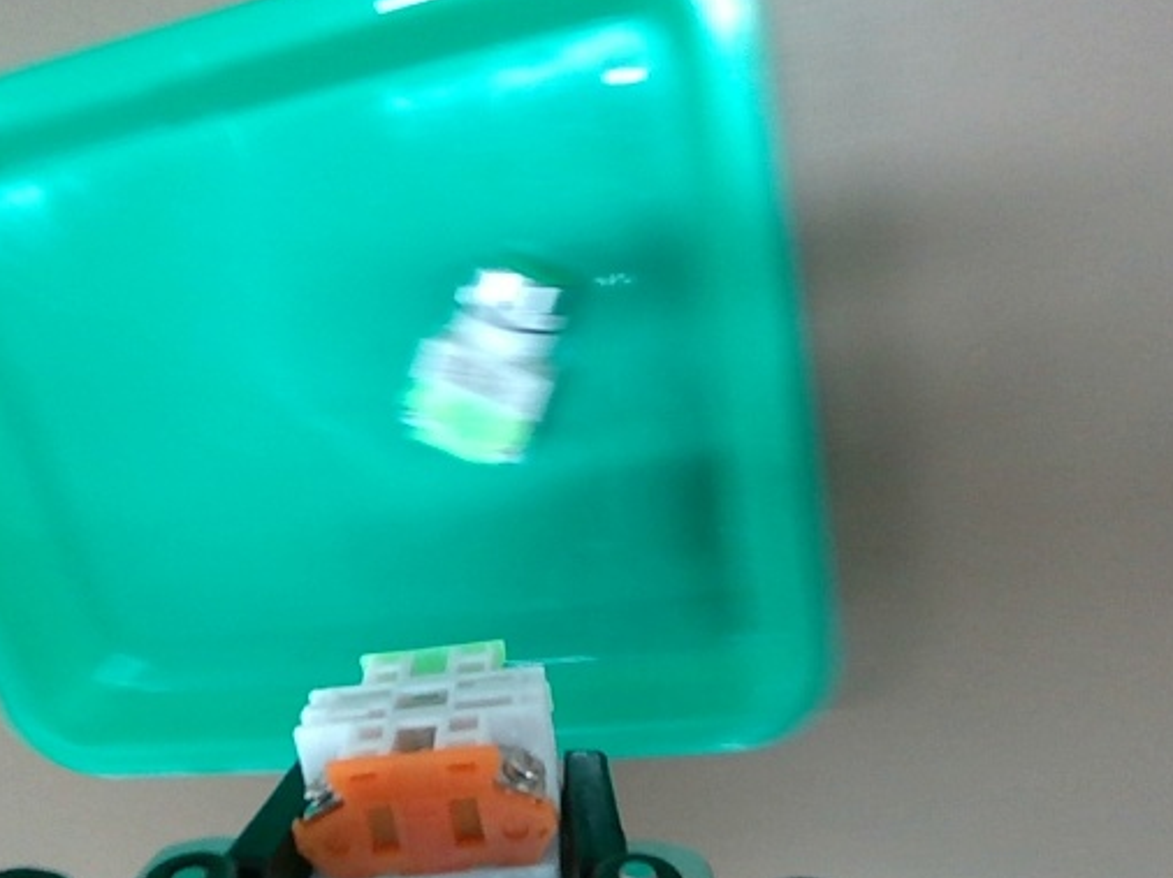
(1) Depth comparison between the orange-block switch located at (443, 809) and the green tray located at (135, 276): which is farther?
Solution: green tray
